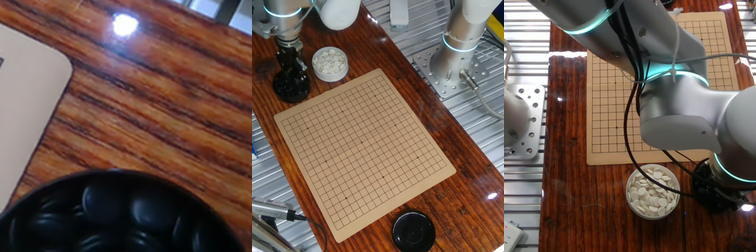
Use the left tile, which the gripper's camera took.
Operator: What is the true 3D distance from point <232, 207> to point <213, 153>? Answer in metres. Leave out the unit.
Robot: 0.028
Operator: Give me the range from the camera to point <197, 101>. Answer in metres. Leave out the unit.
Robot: 0.319
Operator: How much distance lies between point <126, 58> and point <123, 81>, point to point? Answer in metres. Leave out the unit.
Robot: 0.013
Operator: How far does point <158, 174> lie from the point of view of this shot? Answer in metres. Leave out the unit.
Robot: 0.311
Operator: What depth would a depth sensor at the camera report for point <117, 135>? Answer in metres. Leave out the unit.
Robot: 0.313
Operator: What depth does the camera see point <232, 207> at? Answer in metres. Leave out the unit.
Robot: 0.310
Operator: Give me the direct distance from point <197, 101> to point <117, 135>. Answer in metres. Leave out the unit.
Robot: 0.045
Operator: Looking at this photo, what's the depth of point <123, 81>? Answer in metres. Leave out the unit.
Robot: 0.319
